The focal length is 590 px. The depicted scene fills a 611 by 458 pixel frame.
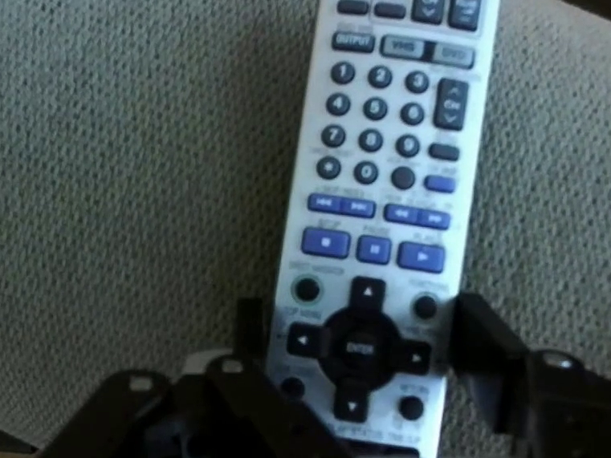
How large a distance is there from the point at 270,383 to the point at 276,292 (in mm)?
54

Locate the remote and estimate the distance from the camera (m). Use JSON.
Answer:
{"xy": [383, 195], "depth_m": 0.167}

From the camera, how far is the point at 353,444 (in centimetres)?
16.4

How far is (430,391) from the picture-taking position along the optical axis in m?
0.164

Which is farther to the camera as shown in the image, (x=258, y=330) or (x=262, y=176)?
(x=262, y=176)

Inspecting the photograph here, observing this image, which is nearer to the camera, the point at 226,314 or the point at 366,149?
the point at 366,149

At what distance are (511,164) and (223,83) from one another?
96 mm

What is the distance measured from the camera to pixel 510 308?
188 millimetres

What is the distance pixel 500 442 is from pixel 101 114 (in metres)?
0.165

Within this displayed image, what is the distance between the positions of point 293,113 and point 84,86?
70 mm

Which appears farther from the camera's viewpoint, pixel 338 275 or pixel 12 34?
pixel 12 34

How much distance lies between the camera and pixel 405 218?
0.166m

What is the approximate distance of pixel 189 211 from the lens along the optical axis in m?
0.191

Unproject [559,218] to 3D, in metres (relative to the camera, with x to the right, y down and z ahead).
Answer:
(0.079, -0.003, 0.192)

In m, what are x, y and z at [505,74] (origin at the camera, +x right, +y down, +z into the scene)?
(0.063, -0.049, 0.196)

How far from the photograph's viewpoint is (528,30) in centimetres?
20.3

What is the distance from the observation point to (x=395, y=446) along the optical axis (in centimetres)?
16.4

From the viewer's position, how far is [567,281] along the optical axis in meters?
0.190
